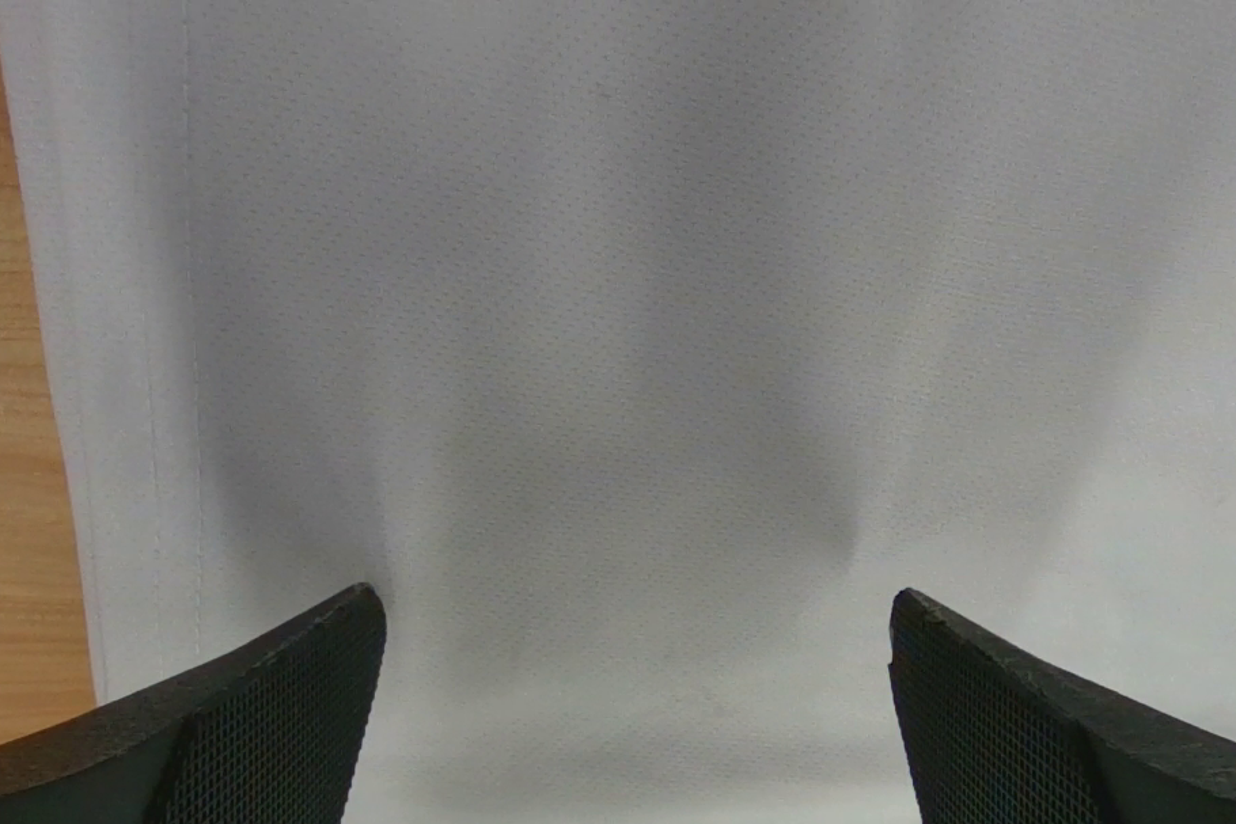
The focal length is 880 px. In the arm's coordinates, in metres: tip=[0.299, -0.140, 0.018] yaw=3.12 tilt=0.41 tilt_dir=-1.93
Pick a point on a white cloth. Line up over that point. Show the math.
White cloth: pixel (647, 323)
Going straight down, the gripper lands at: (625, 573)
Gap right in the image: about 0.003 m
Gap up in the image: about 0.047 m
Image right, in the arm's axes = (cos(yaw), sin(yaw)) = (cos(3.12), sin(3.12)) = (-1.000, 0.022)
Image up, in the arm's axes = (-sin(yaw), cos(yaw)) = (-0.022, -1.000)
Move = gap right * image right + gap up * image up = 0.003 * (-1.000, 0.022) + 0.047 * (-0.022, -1.000) = (-0.004, -0.047) m
New position = tip + move = (0.299, -0.140) + (-0.004, -0.047) = (0.295, -0.187) m
Distance to move = sqrt((-0.004)^2 + (-0.047)^2) = 0.047 m
Already lined up (within 0.02 m)? 0.047 >= 0.02, so no
